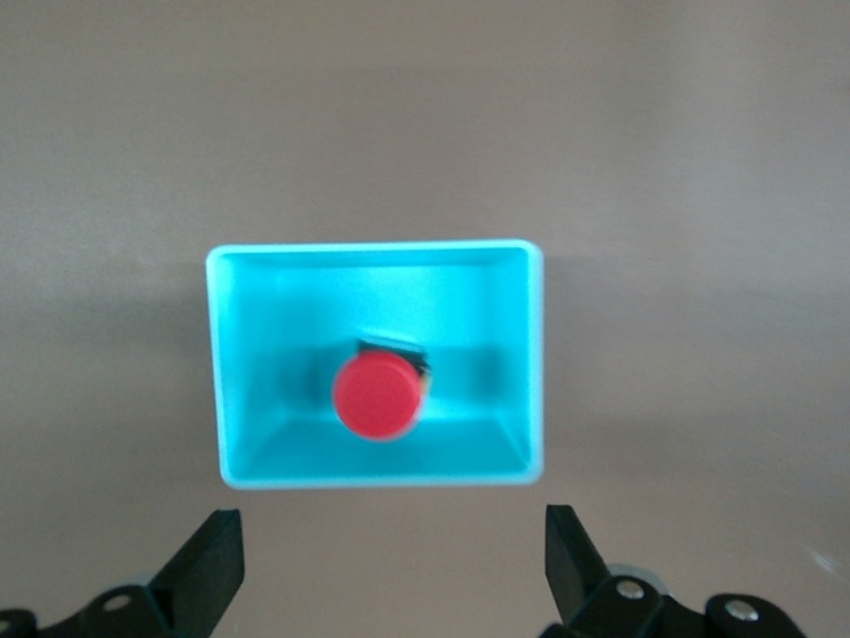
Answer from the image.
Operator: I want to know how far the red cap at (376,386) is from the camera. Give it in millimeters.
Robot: 220 millimeters
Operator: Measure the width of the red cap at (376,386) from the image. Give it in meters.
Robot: 0.037 meters
